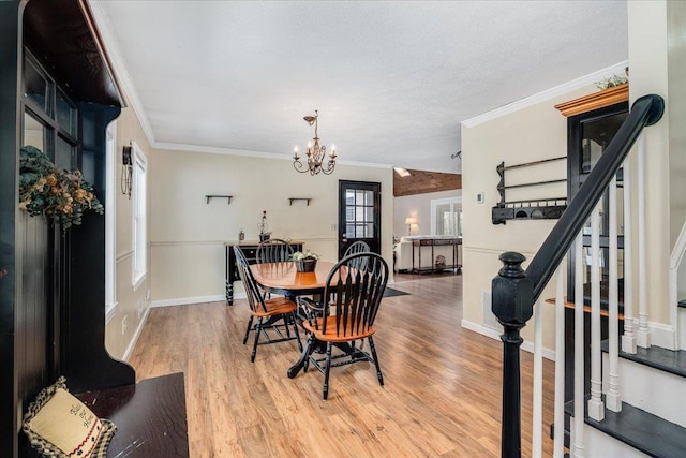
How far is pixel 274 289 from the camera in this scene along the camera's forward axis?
2600 millimetres

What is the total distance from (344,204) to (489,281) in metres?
3.25

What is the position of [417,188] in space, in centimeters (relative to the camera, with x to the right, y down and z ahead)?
(240, -131, 1089)

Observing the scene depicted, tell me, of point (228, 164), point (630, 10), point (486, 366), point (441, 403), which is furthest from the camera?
point (228, 164)

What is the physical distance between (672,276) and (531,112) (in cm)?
241

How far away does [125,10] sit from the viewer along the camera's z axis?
1.84 meters

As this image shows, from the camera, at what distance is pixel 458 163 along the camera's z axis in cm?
636

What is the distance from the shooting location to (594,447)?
3.51ft

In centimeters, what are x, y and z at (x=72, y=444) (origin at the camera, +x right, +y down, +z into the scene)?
(-76, 61, 95)

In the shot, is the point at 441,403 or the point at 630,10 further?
the point at 441,403

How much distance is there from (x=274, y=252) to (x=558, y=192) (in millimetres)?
3357

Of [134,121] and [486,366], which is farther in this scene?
[134,121]

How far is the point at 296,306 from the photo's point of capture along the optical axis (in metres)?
3.21

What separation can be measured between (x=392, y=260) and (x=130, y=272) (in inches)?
184

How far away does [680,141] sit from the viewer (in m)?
1.24

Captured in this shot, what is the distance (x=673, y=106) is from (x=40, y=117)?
213 cm

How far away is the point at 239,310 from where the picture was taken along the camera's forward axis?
469 centimetres

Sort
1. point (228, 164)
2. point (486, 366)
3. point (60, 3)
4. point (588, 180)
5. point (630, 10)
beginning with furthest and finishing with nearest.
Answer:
point (228, 164)
point (486, 366)
point (630, 10)
point (588, 180)
point (60, 3)

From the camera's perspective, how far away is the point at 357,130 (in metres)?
4.18

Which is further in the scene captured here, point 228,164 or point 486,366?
point 228,164

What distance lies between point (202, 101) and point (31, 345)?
2.75m

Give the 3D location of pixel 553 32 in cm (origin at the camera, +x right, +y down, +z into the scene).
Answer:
(128, -119, 205)

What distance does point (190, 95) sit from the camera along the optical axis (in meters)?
3.09
